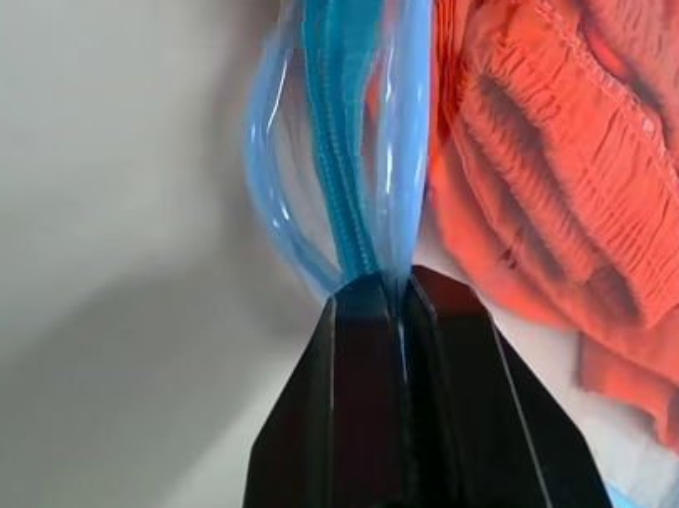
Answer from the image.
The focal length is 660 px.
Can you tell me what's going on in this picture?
Black gripper fingers are at a blue zipper edged with shiny, clear blue plastic, with a crumpled orange-red cloth lying beside it on a pale surface.

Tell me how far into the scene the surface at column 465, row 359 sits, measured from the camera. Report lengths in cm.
7.1 centimetres

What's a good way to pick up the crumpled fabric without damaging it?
Pinch a thick fold of it gently and lift slowly so the gathered stitching doesn't get pulled.

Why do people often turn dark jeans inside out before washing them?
It helps keep the color on the outside from fading.

